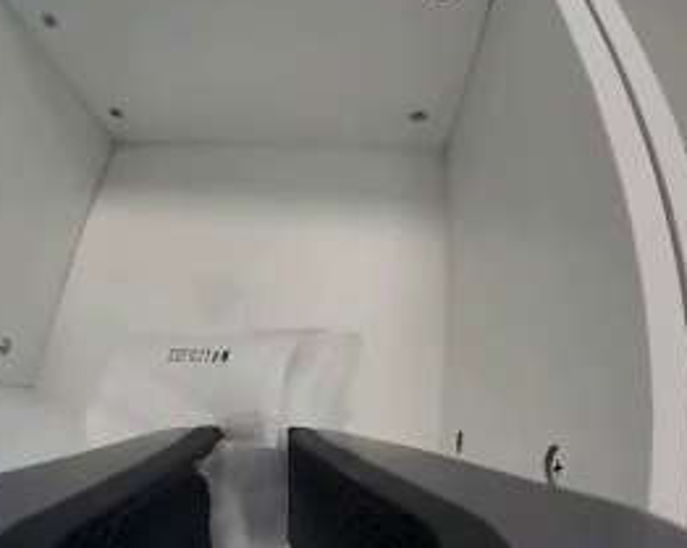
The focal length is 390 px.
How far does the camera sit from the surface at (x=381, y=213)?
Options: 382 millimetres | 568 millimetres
382 millimetres
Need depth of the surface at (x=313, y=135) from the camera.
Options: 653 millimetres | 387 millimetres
387 millimetres
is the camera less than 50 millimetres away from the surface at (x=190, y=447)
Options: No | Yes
No
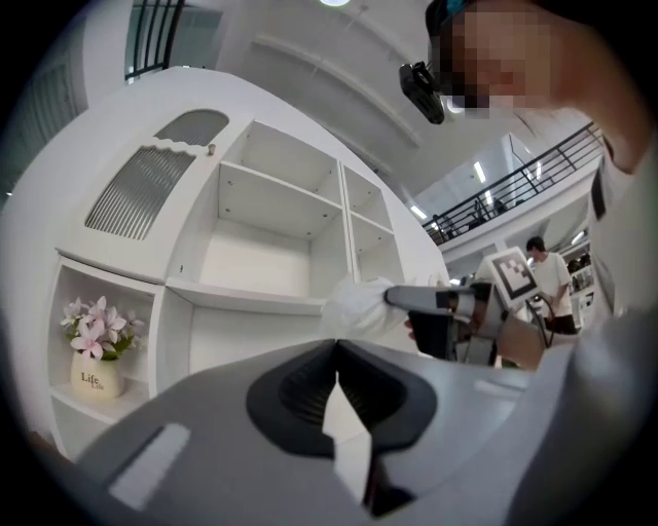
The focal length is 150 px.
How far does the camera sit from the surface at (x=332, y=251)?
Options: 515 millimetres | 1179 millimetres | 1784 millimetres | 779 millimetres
515 millimetres
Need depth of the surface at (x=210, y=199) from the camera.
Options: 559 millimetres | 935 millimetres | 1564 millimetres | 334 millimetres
334 millimetres
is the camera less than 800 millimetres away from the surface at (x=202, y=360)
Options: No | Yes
Yes
